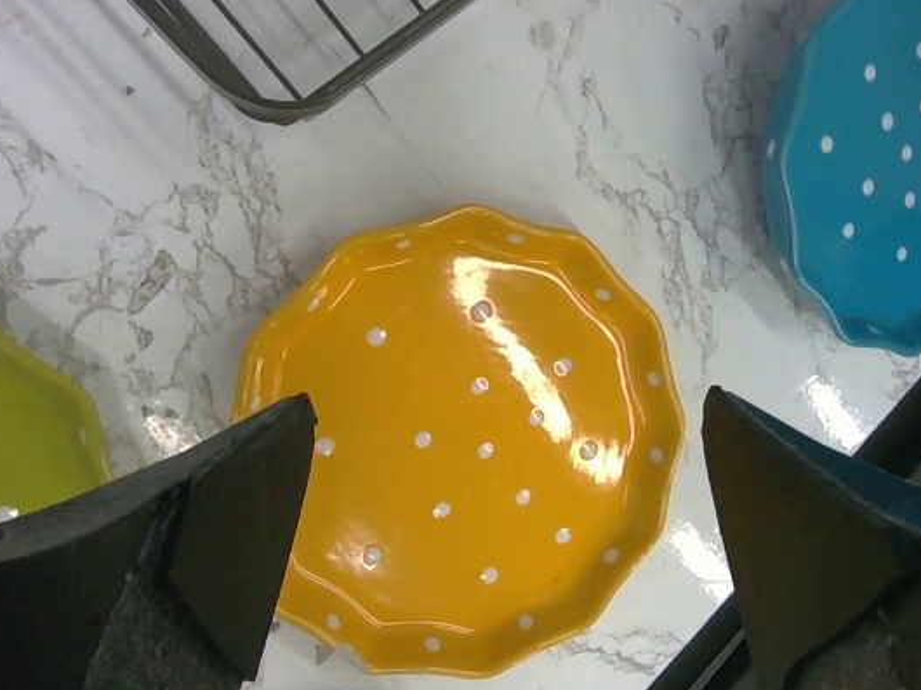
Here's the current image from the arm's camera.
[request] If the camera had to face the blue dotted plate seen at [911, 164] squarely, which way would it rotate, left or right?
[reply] Right.
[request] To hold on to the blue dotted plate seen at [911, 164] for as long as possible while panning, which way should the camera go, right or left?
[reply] Right.
